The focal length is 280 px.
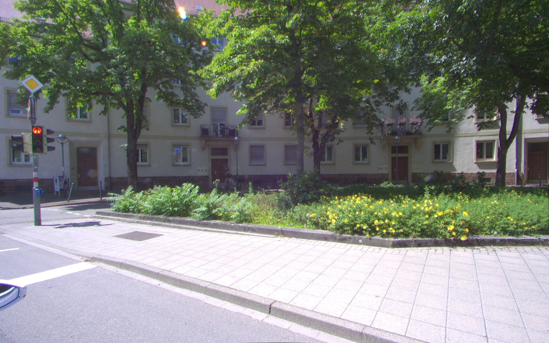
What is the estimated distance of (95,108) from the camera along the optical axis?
2009 centimetres

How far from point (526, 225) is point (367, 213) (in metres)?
2.63

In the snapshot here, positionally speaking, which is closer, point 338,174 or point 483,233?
point 483,233

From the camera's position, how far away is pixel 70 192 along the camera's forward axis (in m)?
19.0

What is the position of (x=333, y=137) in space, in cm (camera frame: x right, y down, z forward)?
(415, -264, 1973)

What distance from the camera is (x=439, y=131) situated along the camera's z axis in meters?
22.9

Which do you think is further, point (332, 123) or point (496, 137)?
point (496, 137)

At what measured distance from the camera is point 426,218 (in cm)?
493

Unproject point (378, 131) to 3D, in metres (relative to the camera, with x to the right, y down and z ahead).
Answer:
(8.80, -3.67, 23.95)

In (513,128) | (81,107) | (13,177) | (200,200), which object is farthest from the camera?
(513,128)

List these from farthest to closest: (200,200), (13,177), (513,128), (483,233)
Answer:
(513,128) > (13,177) > (200,200) > (483,233)

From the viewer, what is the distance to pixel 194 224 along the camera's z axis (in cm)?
744

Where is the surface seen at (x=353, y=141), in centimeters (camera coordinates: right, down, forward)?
(675, -292, 2417)

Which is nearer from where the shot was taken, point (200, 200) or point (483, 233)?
point (483, 233)

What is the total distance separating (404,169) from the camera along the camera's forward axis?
2385 cm

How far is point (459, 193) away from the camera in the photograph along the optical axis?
832 cm

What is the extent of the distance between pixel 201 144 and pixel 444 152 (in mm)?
20180

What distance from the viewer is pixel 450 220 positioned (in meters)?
4.85

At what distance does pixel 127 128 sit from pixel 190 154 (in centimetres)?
480

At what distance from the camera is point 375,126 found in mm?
20979

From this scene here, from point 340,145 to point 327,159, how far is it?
1.61 m

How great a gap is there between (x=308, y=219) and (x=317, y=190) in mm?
2052

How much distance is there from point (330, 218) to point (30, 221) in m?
10.3
